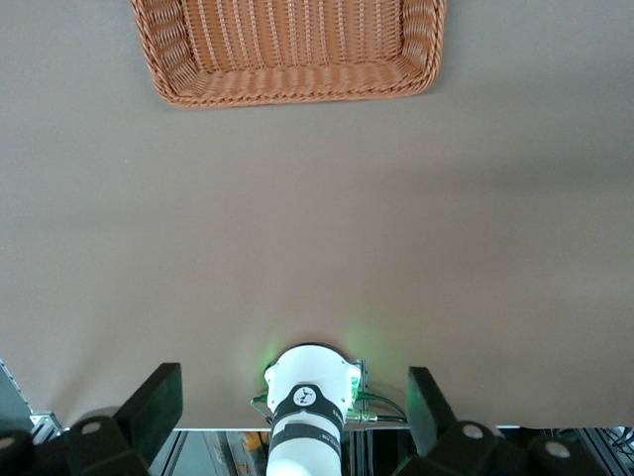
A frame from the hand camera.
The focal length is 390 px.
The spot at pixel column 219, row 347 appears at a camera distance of 74 cm.
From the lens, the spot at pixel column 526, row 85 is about 50 cm away.
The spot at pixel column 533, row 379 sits 74 cm from the camera.
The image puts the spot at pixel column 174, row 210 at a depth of 61 cm.
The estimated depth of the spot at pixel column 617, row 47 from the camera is 48 cm.
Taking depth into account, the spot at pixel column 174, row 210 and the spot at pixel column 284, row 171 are 19 cm apart.
